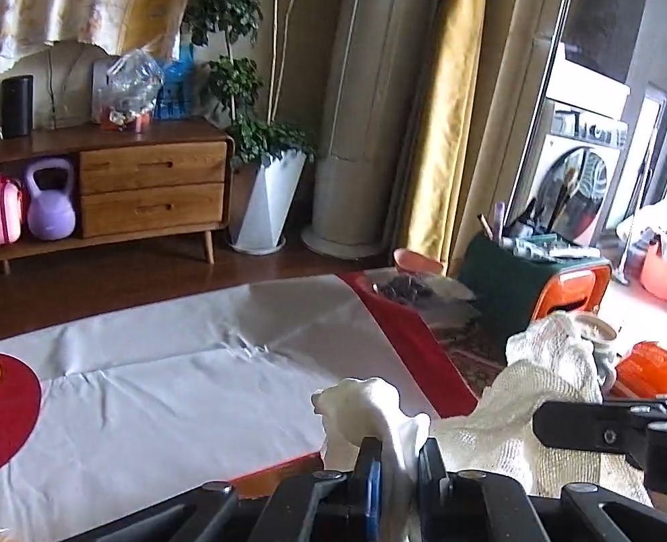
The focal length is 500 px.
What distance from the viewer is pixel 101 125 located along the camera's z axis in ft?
5.38

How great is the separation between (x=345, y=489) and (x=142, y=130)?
175.0 centimetres

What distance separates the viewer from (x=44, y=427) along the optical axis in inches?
17.06

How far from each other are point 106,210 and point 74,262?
0.956 feet

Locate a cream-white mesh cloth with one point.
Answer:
[528,413]

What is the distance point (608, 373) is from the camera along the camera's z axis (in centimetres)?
53.4

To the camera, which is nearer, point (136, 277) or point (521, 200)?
point (136, 277)

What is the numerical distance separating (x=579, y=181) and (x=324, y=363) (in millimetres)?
1938

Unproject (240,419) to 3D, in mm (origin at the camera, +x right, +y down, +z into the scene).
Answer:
(-97, 147, 491)

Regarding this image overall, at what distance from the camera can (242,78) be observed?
5.598 feet

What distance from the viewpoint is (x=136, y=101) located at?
1540mm

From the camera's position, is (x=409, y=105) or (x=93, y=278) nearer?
(x=93, y=278)

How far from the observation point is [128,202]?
1571mm

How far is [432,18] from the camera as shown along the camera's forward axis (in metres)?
1.62

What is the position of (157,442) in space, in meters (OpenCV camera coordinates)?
(-0.173, 0.159, 0.445)

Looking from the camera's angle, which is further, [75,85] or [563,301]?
[75,85]

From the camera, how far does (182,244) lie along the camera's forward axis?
1877mm

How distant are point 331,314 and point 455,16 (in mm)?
1344
